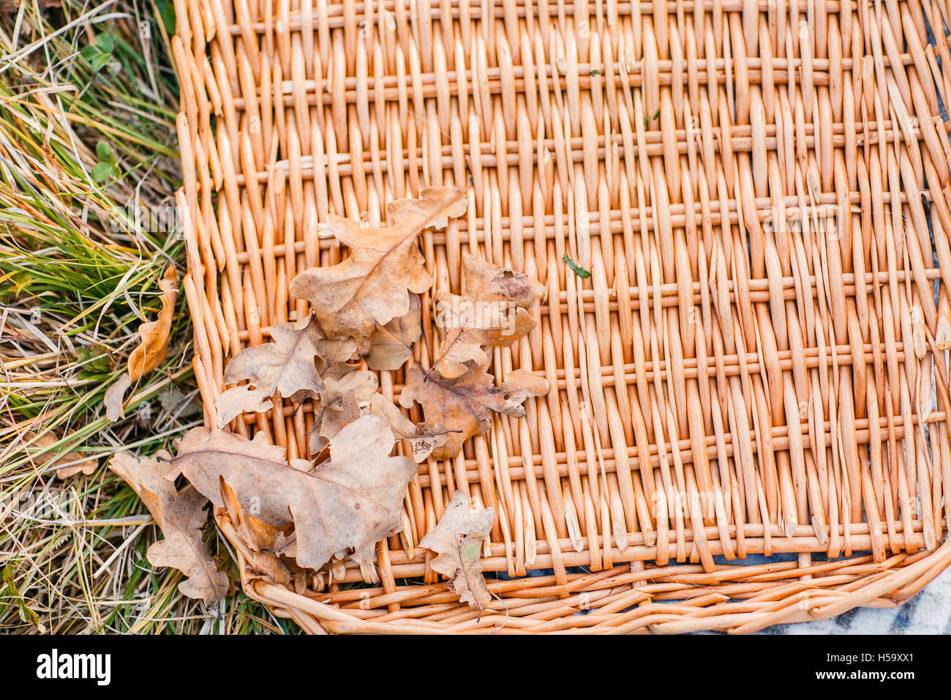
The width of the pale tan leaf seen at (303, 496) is 7 centimetres.
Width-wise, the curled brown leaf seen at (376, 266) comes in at 6 centimetres.
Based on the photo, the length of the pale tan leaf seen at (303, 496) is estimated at 11 centimetres.
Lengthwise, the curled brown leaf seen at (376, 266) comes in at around 10 centimetres.
